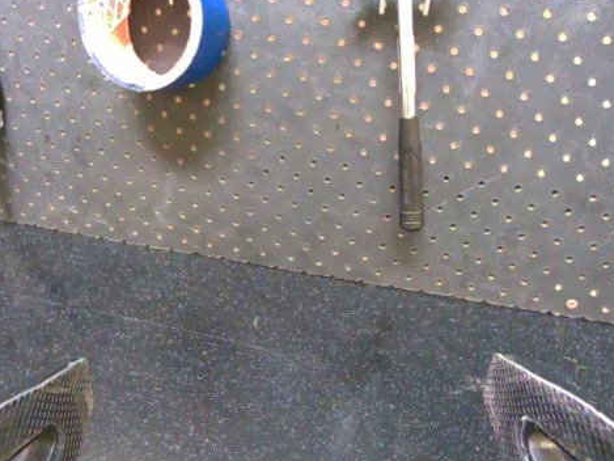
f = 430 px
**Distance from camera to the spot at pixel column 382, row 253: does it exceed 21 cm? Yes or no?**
Yes

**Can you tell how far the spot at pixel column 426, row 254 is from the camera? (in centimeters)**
Roughly 35.8 cm

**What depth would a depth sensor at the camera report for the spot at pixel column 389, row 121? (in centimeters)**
Roughly 32.1 cm

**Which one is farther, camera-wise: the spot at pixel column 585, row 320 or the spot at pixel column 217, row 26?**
The spot at pixel column 585, row 320

